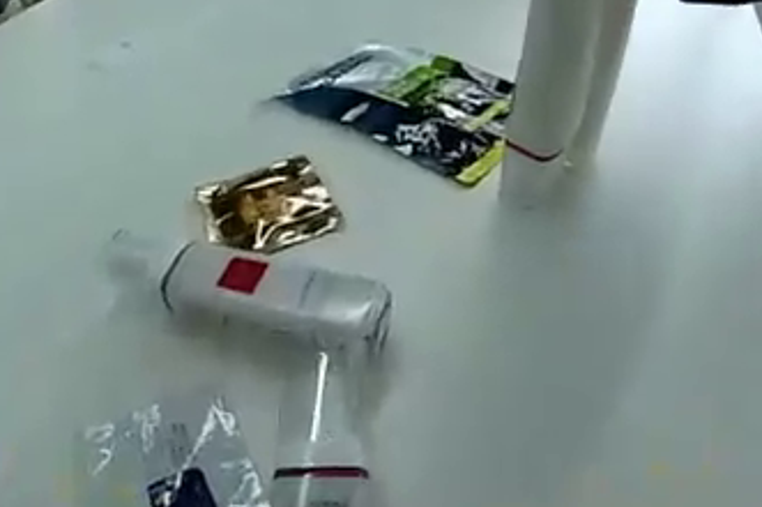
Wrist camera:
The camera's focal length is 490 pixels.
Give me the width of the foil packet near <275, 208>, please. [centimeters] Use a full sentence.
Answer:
A gripper closing on the foil packet near <275, 208> needs an opening of about 6.3 centimeters.
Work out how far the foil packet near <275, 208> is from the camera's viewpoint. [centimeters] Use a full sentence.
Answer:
From the lens, the foil packet near <275, 208> is about 23.5 centimeters away.
